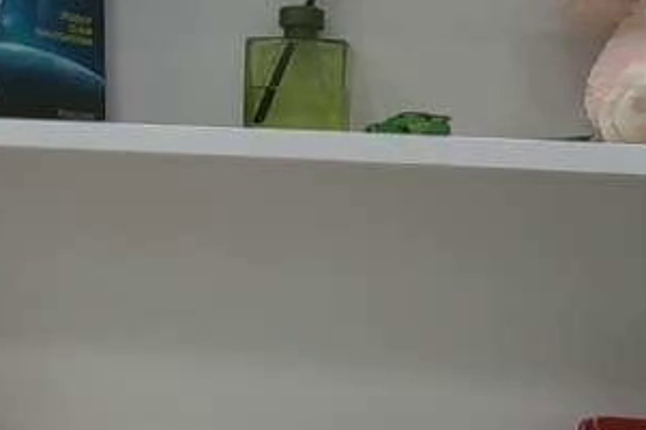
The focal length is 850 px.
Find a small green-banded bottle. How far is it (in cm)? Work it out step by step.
Position in the image: (310, 97)
Edge pixels: (245, 67), (346, 67)
Size in pixels = 346 - 245 = 101 px
Real size: about 8.8 cm
Distance = focal length * real size / size in pixels = 850 * 8.8 / 101 = 74.1 cm
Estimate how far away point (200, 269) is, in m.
0.80
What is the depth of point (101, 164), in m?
0.64
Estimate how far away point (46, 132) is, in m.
0.55
